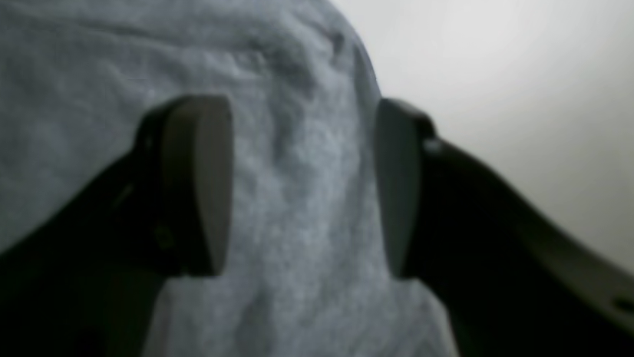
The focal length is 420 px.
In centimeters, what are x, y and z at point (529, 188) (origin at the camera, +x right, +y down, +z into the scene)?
(12.2, 0.5, 24.7)

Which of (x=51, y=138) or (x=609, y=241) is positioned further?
(x=609, y=241)

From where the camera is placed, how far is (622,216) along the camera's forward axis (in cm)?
26.3

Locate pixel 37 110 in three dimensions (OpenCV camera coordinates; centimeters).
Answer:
(-12.5, -3.0, 18.1)

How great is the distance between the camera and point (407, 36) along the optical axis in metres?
0.237

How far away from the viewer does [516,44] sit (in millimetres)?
256

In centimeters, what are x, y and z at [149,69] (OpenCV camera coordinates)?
(-8.0, -5.2, 19.6)

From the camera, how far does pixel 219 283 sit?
193 mm

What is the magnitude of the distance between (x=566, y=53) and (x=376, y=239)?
0.174 meters

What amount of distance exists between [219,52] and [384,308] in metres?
0.152

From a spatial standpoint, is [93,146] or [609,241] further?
[609,241]

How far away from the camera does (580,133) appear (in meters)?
0.262

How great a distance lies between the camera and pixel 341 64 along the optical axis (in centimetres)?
22.3

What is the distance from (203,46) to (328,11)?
70 mm

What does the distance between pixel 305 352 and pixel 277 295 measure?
30 millimetres

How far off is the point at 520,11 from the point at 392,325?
0.203 metres

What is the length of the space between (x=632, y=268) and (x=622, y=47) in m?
0.142

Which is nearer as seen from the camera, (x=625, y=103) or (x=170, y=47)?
(x=170, y=47)

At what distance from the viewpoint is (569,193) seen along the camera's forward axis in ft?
0.835

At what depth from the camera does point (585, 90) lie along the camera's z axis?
10.50 inches

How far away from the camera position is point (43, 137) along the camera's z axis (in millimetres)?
181
